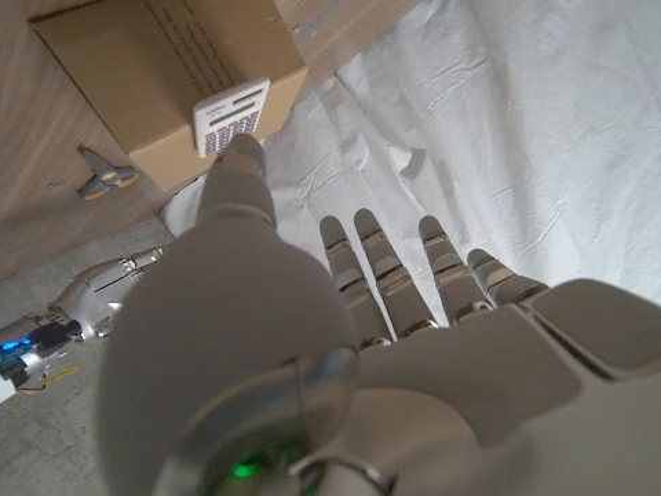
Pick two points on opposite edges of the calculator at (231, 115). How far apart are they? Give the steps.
Actual span ≈ 5.7 cm
Edge pixels: (194, 133), (265, 100)
Apparent span = √((265 − 194)² + (133 − 100)²) = 78 px
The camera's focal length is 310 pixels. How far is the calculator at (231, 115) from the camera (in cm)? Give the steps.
Distance = focal length × actual span / apparent span = 310 × 5.7 / 78 = 22.7 cm
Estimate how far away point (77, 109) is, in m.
0.289
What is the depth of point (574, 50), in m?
0.554
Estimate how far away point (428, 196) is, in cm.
72.8
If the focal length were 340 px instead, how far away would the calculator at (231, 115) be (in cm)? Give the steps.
Distance = focal length × actual span / apparent span = 340 × 5.7 / 78 = 24.8 cm
